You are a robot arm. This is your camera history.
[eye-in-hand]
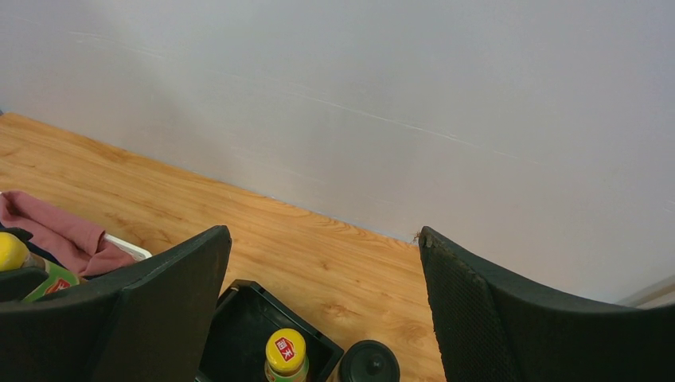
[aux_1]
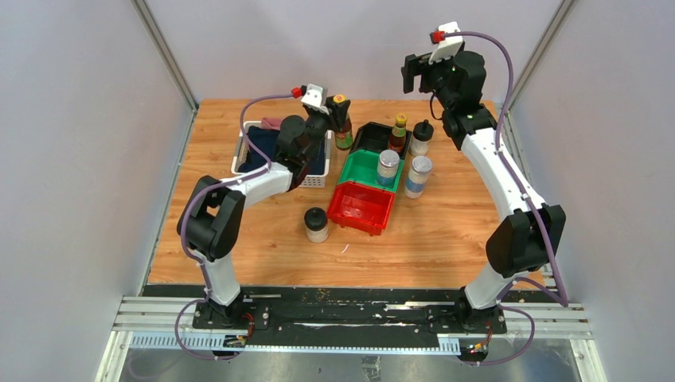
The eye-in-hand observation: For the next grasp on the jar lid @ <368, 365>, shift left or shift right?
right
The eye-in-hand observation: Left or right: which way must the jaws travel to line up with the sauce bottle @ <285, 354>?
left
